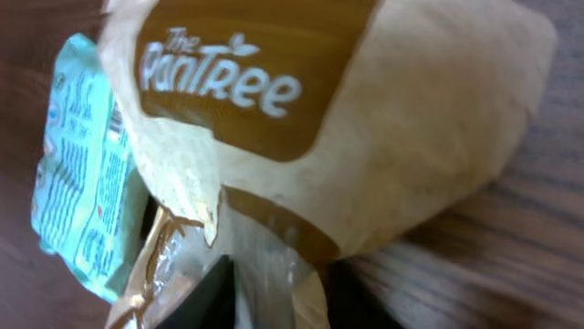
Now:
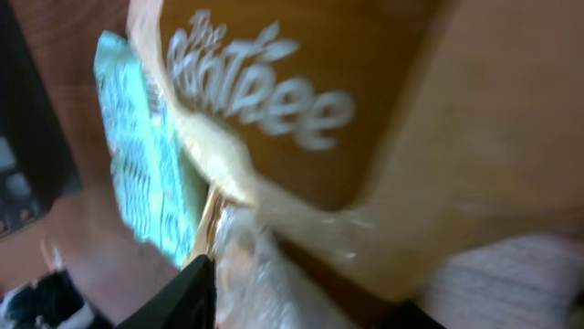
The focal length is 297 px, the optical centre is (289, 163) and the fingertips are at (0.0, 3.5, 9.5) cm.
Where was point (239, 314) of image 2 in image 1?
out of view
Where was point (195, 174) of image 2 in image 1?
[140, 199]
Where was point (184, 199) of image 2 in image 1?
[119, 221]
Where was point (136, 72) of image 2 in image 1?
[105, 86]
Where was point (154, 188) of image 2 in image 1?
[85, 201]
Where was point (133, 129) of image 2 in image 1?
[82, 136]
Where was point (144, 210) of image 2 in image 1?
[64, 222]
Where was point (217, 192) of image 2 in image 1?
[164, 219]
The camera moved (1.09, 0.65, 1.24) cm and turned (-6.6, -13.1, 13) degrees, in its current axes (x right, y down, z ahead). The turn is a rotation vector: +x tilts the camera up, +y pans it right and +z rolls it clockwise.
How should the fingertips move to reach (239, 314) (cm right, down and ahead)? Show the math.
Match in image 1: out of view, so can't triangulate
Estimated depth ≈ 11.9 cm
Right of the camera = (x − centre x) × depth ÷ focal length = (239 − 289) × 11.9 ÷ 297 = -2.0 cm
Down from the camera = (y − centre y) × depth ÷ focal length = (314 − 163) × 11.9 ÷ 297 = 6.1 cm
From the fingertips = (right, down, depth) − fingertips = (-2.0, 6.1, 11.9) − (0.0, 3.5, 9.5) = (-2.0, 2.6, 2.4) cm
Between the fingers? no
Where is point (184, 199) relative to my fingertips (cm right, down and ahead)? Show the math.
Match in image 1: (119, 221)
Lens distortion: small
Without the rotation = (119, 221) rotated by (6.6, 13.1, -13) degrees = (213, 208)
Disparity in x = 213 − 184 = 29 px
Pixels from centre = 213 − 289 = -76 px
Depth = (focal length × move right − pixels from centre × move ahead) ÷ disparity = (297 × 1.09 − (-76) × 1.24) ÷ 29 = (323.73 − (-94.24)) ÷ 29 = 417.97 ÷ 29 = 14.4 cm
Right of the camera = (x − centre x) × depth ÷ focal length = (184 − 289) × 14.4 ÷ 297 = -5.1 cm
Down from the camera = (y − centre y) × depth ÷ focal length = (199 − 163) × 14.4 ÷ 297 = 1.7 cm
From the fingertips = (right, down, depth) − fingertips = (-5.1, 1.7, 14.4) − (0.0, 3.5, 9.5) = (-5.1, -1.8, 4.9) cm
Between the fingers? no
